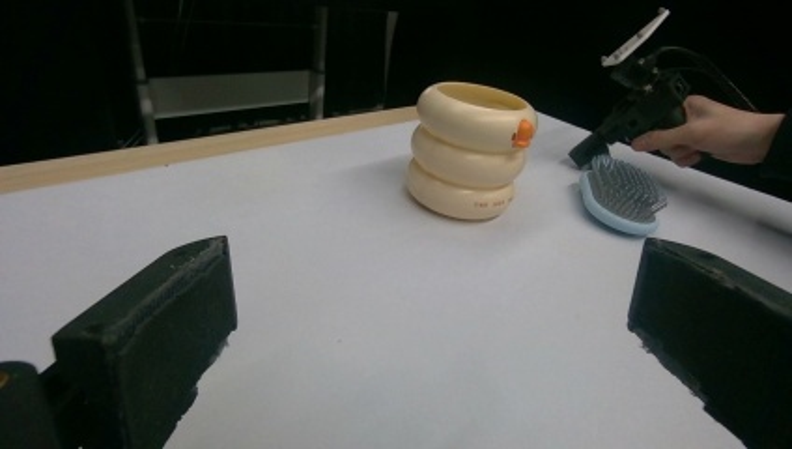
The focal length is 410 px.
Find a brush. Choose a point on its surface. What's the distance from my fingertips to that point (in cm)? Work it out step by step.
Where the fingertips would meet: pixel (430, 251), depth ≈ 11.4 cm
Brush: pixel (622, 193), depth ≈ 41.1 cm
Ahead = object depth − fingertip depth = 41.1 − 11.4 = 29.7 cm
Right of the fingertips ≈ 22.1 cm
Down from the fingertips ≈ -3.9 cm
Distance = √(ahead² + right² + down²) = √(29.7² + 22.1² + (-3.9)²) = 37.2 cm
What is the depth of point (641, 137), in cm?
47.2
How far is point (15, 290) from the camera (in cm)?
22.0
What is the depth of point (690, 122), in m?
0.455
